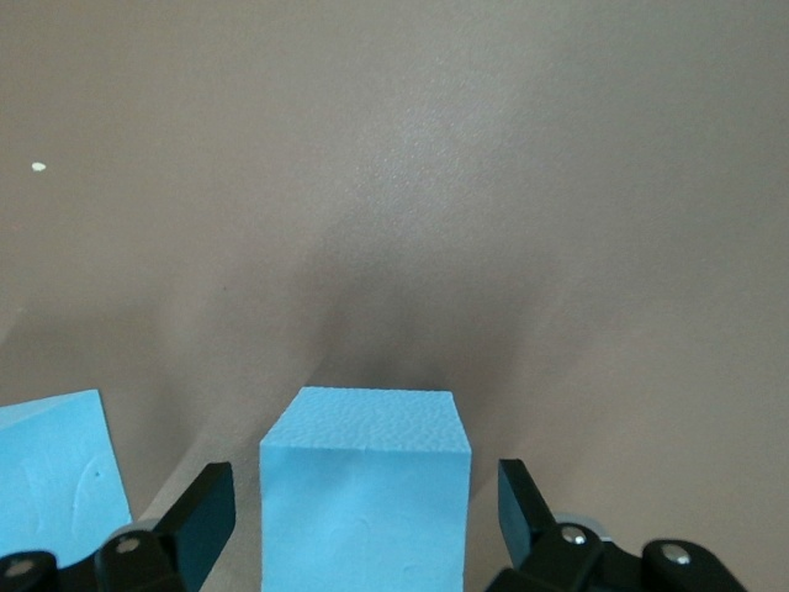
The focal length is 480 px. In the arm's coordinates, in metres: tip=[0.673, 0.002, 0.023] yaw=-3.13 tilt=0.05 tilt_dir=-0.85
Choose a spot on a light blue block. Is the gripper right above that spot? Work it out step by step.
Light blue block: at (365, 481)
Where the gripper would land: (365, 471)
Error right in the picture ≈ 0.002 m
Error up in the picture ≈ 0.011 m (as if seen from straight overhead; perspective puts the point's pixel below the landing spot)
Picture right, in the arm's axes = (cos(yaw), sin(yaw)) = (cos(-3.13), sin(-3.13)) = (-1.000, -0.012)
Picture up, in the arm's axes = (-sin(yaw), cos(yaw)) = (0.012, -1.000)
Move = error right × picture right + error up × picture up = 0.002 × (-1.000, -0.012) + 0.011 × (0.012, -1.000) = (-0.002, -0.011) m
New position = tip + move = (0.673, 0.002) + (-0.002, -0.011) = (0.671, -0.009) m
Length of the move = √((-0.002)² + (-0.011)²) = 0.011 m
Lined up (within 0.02 m)? 0.011 < 0.02, so yes
